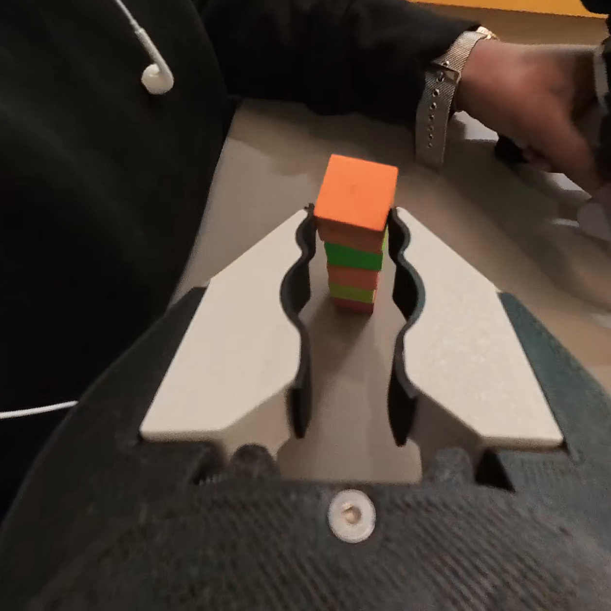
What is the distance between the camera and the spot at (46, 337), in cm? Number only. 21.2
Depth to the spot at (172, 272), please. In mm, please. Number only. 266
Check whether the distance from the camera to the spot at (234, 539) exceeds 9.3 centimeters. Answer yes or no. no
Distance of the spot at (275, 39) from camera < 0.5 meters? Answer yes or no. yes
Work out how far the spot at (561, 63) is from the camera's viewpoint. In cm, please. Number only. 18.3
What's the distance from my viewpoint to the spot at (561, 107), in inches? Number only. 7.3
